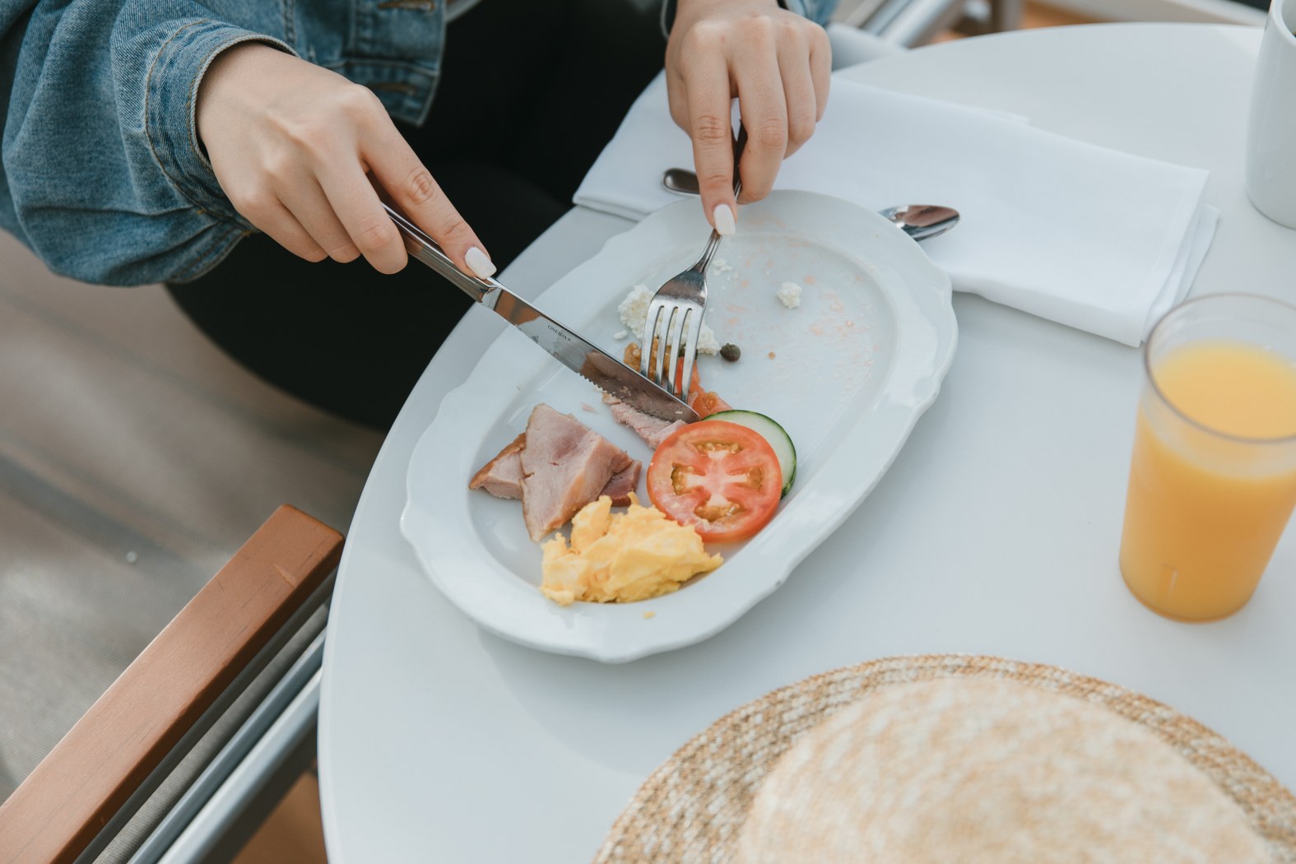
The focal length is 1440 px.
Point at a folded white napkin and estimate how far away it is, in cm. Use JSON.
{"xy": [1000, 191], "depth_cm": 83.0}
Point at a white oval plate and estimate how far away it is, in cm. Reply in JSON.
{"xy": [778, 374], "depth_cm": 78.0}
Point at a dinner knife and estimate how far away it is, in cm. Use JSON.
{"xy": [549, 333], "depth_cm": 76.7}
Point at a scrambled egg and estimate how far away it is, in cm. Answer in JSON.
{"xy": [622, 556], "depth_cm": 67.4}
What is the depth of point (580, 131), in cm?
107.1
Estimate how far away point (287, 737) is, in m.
0.796
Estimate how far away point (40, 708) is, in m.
0.873
